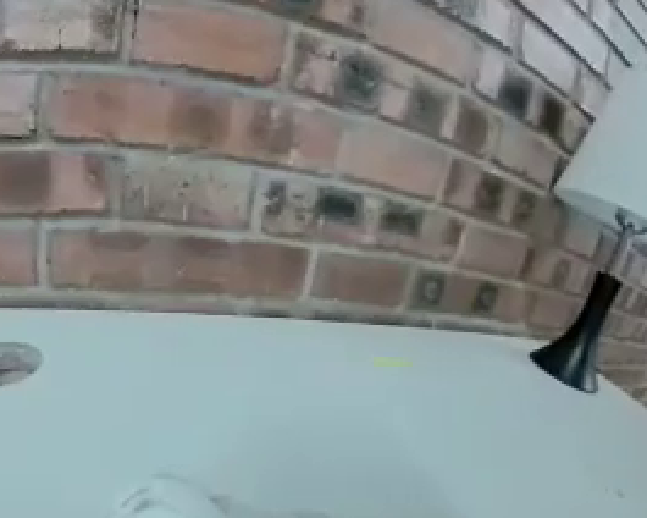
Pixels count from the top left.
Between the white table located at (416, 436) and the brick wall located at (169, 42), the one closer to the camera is the white table.
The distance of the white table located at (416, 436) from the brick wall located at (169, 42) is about 33.0 cm.
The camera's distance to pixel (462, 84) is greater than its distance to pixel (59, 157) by 14.2 cm.
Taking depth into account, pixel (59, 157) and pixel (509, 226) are 48.0 cm apart.
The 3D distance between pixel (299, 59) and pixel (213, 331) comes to 23.6 cm.
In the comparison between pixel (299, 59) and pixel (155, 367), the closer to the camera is pixel (155, 367).
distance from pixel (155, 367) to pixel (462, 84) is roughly 39.1 cm
